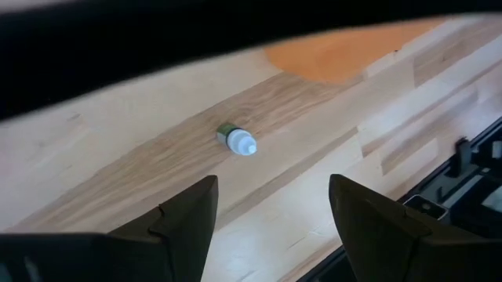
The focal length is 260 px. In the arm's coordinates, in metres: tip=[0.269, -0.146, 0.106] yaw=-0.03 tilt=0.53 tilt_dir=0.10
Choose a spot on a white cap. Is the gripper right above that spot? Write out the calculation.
White cap: at (241, 142)
Going straight down, the gripper lands at: (195, 134)
Offset right in the image ≈ 0.021 m
Offset up in the image ≈ 0.001 m
Image right, in the arm's axes = (cos(yaw), sin(yaw)) = (cos(-0.03), sin(-0.03)) = (1.000, -0.030)
Image up, in the arm's axes = (-sin(yaw), cos(yaw)) = (0.030, 1.000)
Move = offset right · image right + offset up · image up = 0.021 · (1.000, -0.030) + 0.001 · (0.030, 1.000) = (0.021, 0.000) m
Target = tip + move = (0.269, -0.146) + (0.021, 0.000) = (0.290, -0.146) m
Distance to move = √(0.021² + 0.000²) = 0.021 m
Lined up (within 0.02 m)? 0.021 ≥ 0.02, so no
